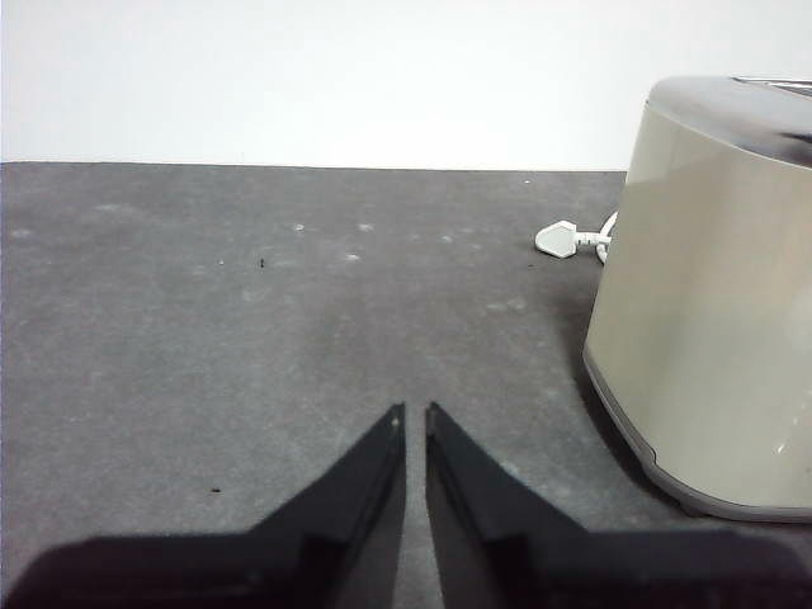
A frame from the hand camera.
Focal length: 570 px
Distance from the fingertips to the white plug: 44.1 cm.
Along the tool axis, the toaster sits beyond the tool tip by 11.6 cm.
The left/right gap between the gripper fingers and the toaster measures 11.8 cm to the right.
